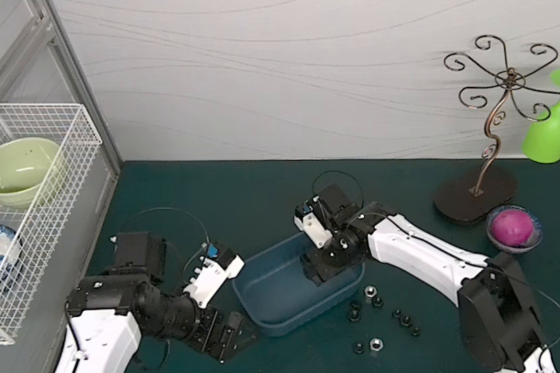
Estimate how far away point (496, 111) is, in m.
0.978
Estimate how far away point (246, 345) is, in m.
0.717
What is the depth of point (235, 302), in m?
0.934
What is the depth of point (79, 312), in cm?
52.9
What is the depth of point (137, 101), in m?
1.113
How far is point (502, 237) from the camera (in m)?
1.036
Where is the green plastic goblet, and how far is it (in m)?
(545, 140), 0.967 m
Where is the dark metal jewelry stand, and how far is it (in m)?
(463, 206), 1.136 m
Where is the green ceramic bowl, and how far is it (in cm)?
(12, 173), 73.2 cm
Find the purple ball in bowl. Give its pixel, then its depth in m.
(515, 230), 1.021 m
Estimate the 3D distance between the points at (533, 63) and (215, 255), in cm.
69.4
